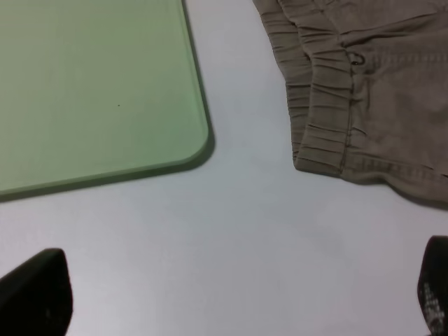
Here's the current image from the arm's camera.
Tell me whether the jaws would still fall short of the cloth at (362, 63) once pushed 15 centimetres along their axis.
yes
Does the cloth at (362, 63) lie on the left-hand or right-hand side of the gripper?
It's right for the cloth at (362, 63).
